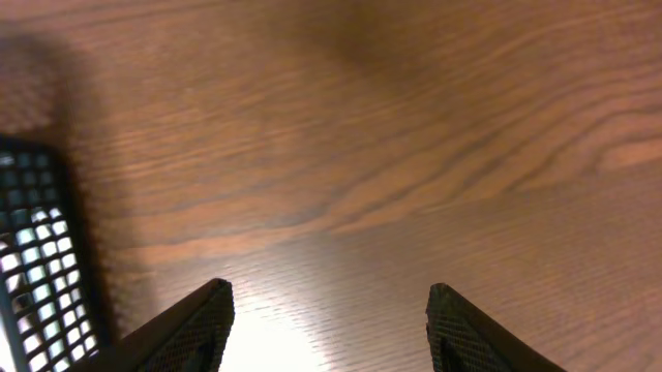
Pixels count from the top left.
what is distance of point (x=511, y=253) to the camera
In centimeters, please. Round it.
27 centimeters or so.

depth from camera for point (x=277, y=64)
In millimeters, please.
I'd say 259 millimeters.

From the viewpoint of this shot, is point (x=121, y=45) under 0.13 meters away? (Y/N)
N.

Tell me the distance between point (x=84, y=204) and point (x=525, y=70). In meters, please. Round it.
About 0.36 meters, straight-line.

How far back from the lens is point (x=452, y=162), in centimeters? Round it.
Point (x=452, y=162) sits about 27 centimeters away.

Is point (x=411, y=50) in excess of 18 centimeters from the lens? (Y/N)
Y.

